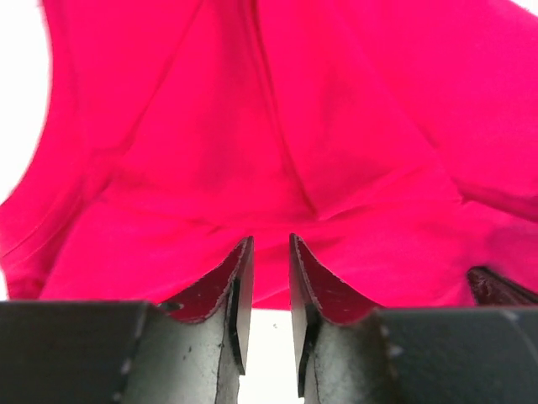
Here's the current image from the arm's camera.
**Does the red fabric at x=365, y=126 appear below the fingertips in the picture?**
no

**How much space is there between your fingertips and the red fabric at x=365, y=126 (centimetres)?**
8.4

